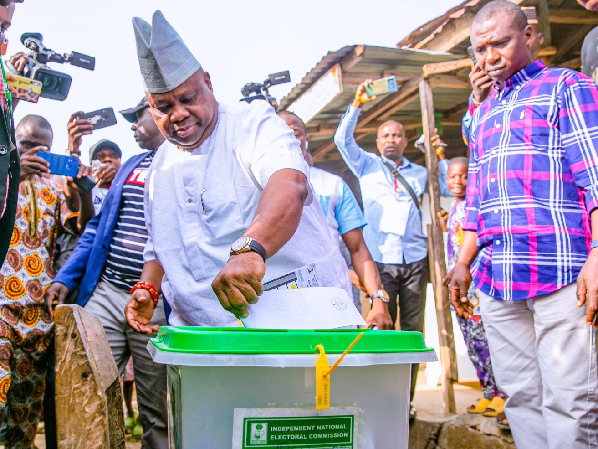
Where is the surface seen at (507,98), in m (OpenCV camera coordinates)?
(0.86, -0.52, 2.28)

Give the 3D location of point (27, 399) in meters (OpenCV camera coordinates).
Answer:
(-1.45, 0.94, 3.03)

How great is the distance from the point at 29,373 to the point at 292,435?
2454 millimetres

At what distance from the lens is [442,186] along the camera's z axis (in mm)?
5123

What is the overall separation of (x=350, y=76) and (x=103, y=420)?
14.5 ft

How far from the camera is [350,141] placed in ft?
14.9

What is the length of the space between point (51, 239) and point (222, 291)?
256 centimetres

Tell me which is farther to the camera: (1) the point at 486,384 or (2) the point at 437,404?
(2) the point at 437,404

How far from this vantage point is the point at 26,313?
3.02m

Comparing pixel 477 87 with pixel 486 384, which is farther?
pixel 486 384

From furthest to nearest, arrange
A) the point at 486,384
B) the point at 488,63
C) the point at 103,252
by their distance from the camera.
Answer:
the point at 486,384, the point at 103,252, the point at 488,63

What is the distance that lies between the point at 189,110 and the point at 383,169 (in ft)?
9.86

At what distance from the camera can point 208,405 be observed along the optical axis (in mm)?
1072

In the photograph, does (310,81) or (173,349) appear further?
(310,81)

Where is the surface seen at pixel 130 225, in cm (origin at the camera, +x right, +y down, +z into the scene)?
(-91, 0, 304)

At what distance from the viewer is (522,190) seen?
2.07 meters

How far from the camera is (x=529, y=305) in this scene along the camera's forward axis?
6.70ft

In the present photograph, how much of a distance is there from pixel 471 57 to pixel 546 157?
1.37m

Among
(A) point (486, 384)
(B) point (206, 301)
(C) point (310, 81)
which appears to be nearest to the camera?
(B) point (206, 301)

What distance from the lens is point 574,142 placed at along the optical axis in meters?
1.99

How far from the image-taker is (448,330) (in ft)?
12.9

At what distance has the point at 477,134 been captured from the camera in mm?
2403

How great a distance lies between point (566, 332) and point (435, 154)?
243cm
